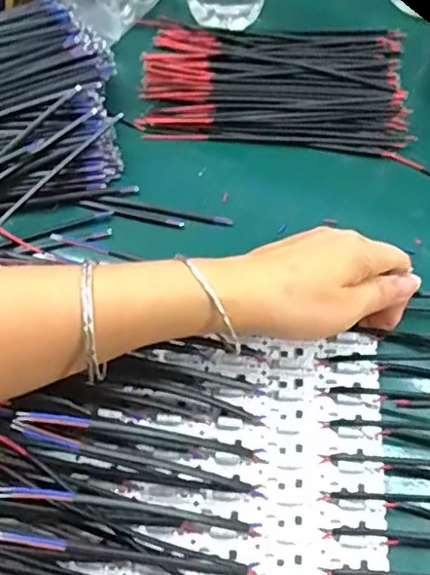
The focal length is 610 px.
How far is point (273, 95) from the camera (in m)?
0.464
